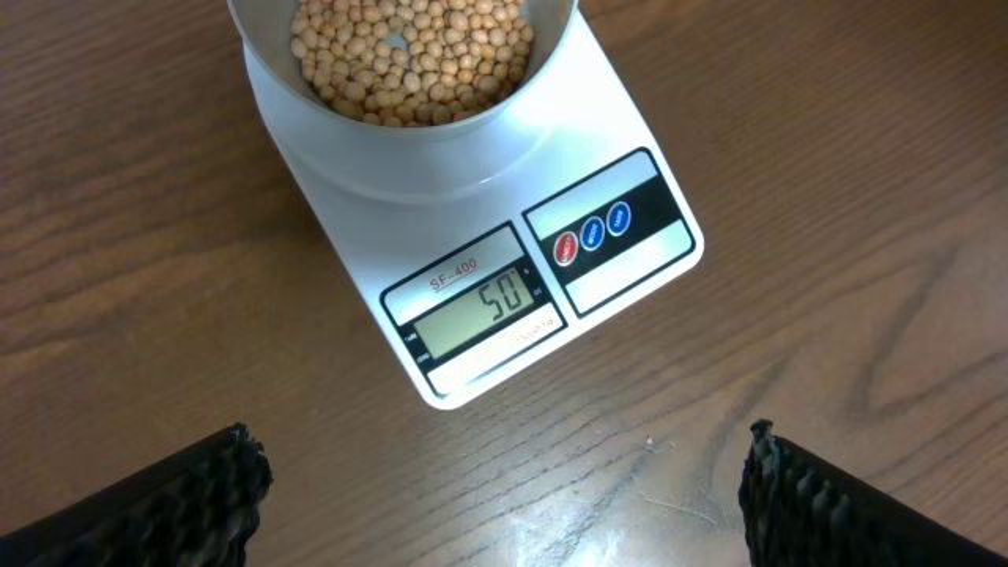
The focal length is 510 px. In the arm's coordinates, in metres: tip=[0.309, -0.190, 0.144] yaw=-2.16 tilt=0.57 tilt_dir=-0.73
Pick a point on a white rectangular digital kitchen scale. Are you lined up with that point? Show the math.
White rectangular digital kitchen scale: at (474, 300)
Going straight down, the gripper lands at: (477, 392)
Gap right in the picture ≈ -0.003 m
Gap up in the picture ≈ 0.042 m
Picture right, in the arm's axes = (cos(yaw), sin(yaw)) = (cos(-2.16), sin(-2.16)) = (-0.556, -0.831)
Picture up, in the arm's axes = (-sin(yaw), cos(yaw)) = (0.831, -0.556)
Move = gap right × picture right + gap up × picture up = -0.003 × (-0.556, -0.831) + 0.042 × (0.831, -0.556) = (0.037, -0.021) m
Target = tip + move = (0.309, -0.190) + (0.037, -0.021) = (0.346, -0.211) m
Length of the move = √(0.037² + (-0.021)²) = 0.043 m
Lined up (within 0.02 m)? 0.043 ≥ 0.02, so no
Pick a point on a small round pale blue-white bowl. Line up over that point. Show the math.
Small round pale blue-white bowl: at (396, 150)
Going straight down, the gripper lands at: (477, 392)
Gap right in the picture ≈ -0.035 m
Gap up in the picture ≈ 0.095 m
Picture right, in the arm's axes = (cos(yaw), sin(yaw)) = (cos(-2.16), sin(-2.16)) = (-0.556, -0.831)
Picture up, in the arm's axes = (-sin(yaw), cos(yaw)) = (0.831, -0.556)
Move = gap right × picture right + gap up × picture up = -0.035 × (-0.556, -0.831) + 0.095 × (0.831, -0.556) = (0.098, -0.024) m
Target = tip + move = (0.309, -0.190) + (0.098, -0.024) = (0.407, -0.214) m
Length of the move = √(0.098² + (-0.024)²) = 0.101 m
Lined up already (within 0.02 m)? 0.101 ≥ 0.02, so no
